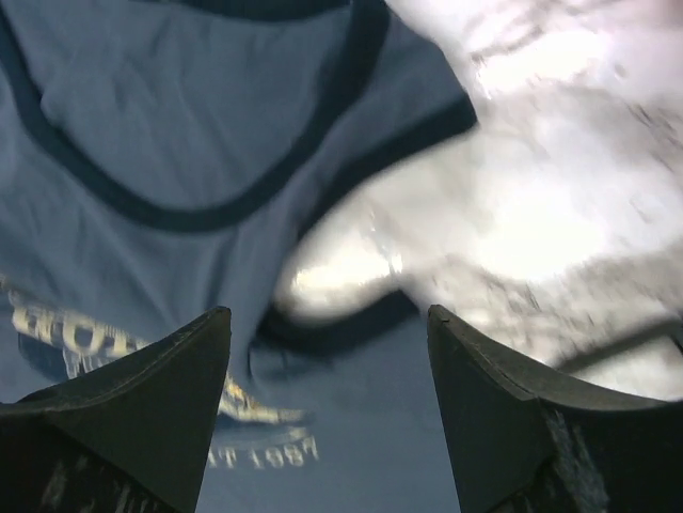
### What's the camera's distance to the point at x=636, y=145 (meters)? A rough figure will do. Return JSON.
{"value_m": 0.19}

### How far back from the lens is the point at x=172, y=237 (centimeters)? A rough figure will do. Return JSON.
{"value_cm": 25}

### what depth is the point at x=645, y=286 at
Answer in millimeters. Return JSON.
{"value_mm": 209}

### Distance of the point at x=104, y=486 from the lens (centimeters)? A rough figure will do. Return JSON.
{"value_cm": 7}

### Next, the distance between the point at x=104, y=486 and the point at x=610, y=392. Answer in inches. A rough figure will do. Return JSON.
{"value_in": 3}

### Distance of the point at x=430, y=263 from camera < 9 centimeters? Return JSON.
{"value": false}

